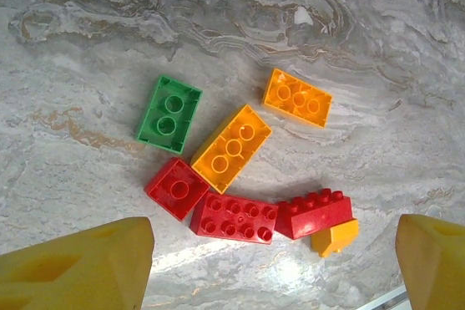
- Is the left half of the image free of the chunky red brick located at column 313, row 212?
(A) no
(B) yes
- B
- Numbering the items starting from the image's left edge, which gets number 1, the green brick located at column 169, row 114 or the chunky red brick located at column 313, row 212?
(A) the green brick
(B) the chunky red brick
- A
